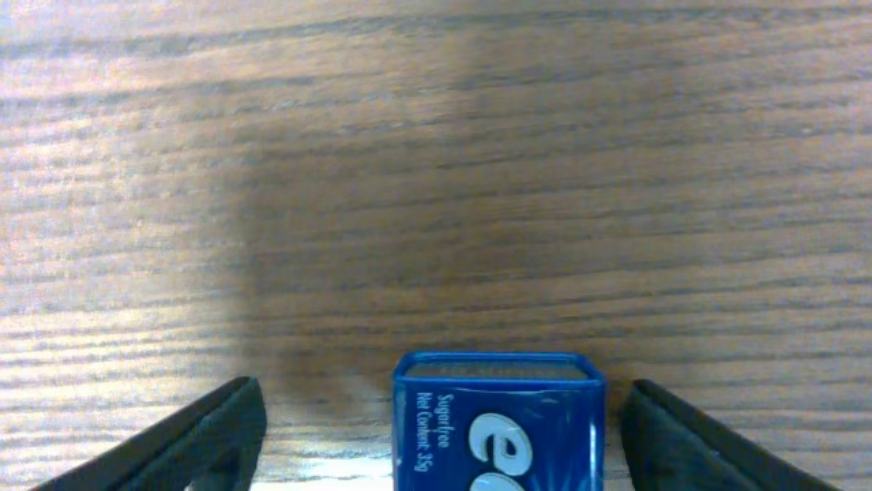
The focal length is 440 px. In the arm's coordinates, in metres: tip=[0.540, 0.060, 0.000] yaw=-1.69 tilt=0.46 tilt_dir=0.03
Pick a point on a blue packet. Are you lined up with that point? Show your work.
Blue packet: at (500, 411)
Going straight down, the gripper lands at: (435, 402)
Gap right in the image ≈ 0.012 m
Gap up in the image ≈ 0.006 m, after correcting for the viewing angle (in raw pixels, the point is below the landing spot)
Image right, in the arm's axes = (cos(yaw), sin(yaw)) = (cos(-1.69), sin(-1.69)) = (-0.119, -0.993)
Image up, in the arm's axes = (-sin(yaw), cos(yaw)) = (0.993, -0.119)
Move = gap right * image right + gap up * image up = 0.012 * (-0.119, -0.993) + 0.006 * (0.993, -0.119) = (0.005, -0.013) m
Target = tip + move = (0.540, 0.060) + (0.005, -0.013) = (0.545, 0.047) m
Length of the move = sqrt(0.005^2 + (-0.013)^2) = 0.014 m
Lined up (within 0.02 m)? 0.014 < 0.02, so yes
